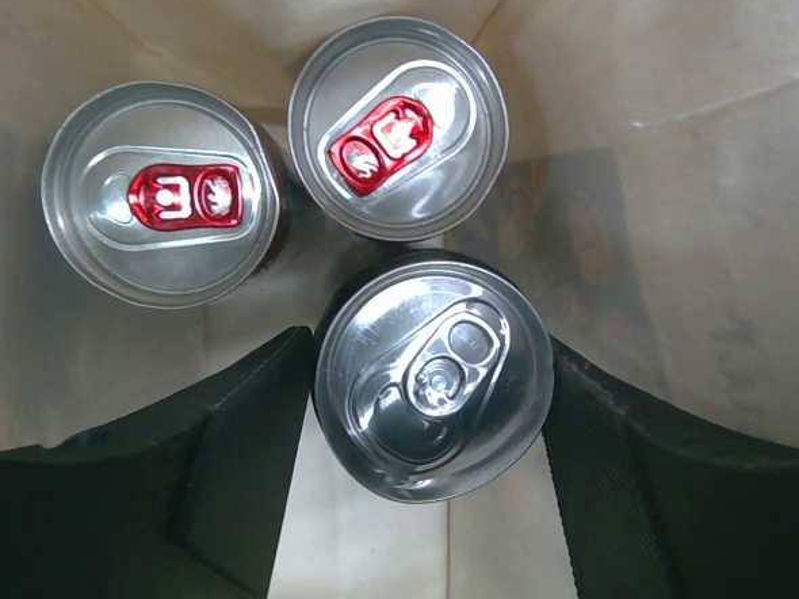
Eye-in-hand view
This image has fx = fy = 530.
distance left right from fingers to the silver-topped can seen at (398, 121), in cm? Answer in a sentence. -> I'd say 0.4 cm to the left.
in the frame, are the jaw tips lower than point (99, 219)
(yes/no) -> Yes.
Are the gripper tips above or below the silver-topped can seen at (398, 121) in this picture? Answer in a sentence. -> In the picture, the gripper tips are below the silver-topped can seen at (398, 121).
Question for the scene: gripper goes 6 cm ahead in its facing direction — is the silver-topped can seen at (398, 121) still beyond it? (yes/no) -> no
